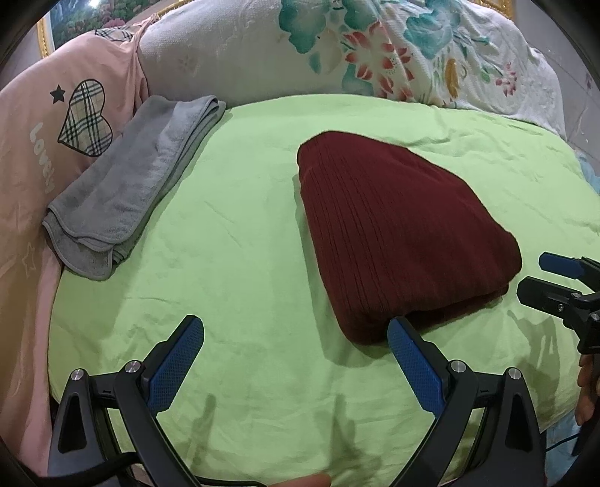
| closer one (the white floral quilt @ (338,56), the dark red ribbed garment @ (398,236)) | dark red ribbed garment |
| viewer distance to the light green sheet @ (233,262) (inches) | 10.3 |
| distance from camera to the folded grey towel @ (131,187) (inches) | 12.6 |
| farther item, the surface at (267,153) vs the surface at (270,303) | surface at (267,153) |
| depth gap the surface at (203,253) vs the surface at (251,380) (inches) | 3.8 |
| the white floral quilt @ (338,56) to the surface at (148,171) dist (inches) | 19.1 |
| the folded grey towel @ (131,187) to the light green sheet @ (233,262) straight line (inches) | 10.0 |
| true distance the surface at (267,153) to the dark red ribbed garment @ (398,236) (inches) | 11.7 |
